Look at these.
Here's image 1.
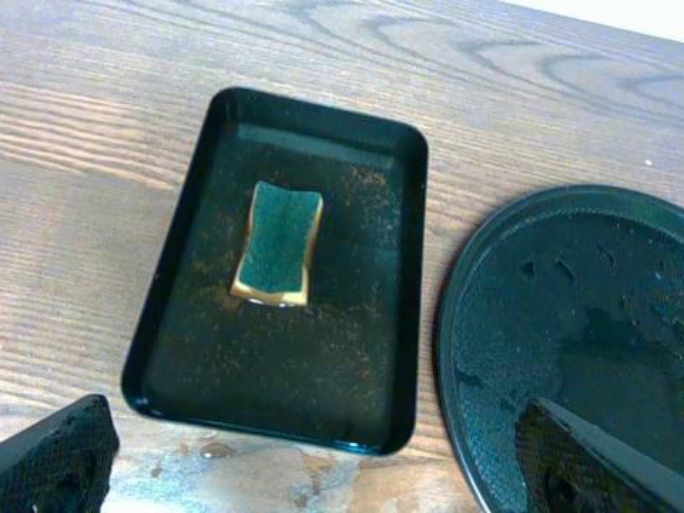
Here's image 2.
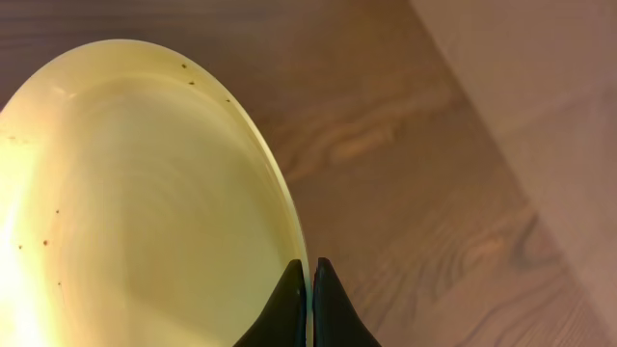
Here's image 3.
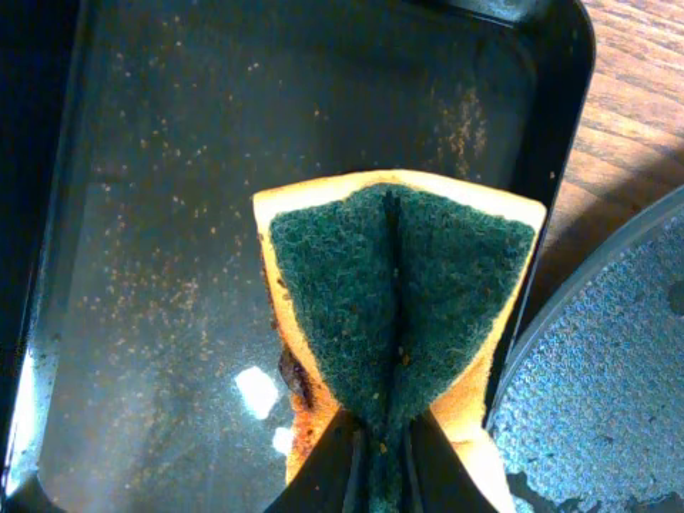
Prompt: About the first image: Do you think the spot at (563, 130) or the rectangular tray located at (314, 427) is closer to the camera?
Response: rectangular tray located at (314, 427)

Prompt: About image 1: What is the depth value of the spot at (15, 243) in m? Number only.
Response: 0.329

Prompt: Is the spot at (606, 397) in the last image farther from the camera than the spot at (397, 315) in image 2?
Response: Nope

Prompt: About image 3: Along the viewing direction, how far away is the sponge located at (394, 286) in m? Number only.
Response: 0.089

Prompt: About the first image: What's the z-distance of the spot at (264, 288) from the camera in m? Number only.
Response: 0.328

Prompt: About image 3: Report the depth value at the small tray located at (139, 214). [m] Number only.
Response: 0.193

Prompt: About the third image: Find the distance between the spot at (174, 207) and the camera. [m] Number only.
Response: 0.192

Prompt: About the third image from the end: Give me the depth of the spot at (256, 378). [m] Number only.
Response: 0.324

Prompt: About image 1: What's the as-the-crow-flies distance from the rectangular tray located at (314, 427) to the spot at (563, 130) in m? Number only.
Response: 0.396

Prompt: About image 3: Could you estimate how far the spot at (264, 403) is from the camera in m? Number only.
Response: 0.203

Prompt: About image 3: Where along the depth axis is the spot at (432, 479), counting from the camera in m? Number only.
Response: 0.061

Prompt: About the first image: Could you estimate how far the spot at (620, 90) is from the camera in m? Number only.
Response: 0.544

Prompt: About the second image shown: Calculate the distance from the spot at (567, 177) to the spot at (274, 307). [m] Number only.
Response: 0.555

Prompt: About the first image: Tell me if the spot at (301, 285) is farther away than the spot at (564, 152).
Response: Nope

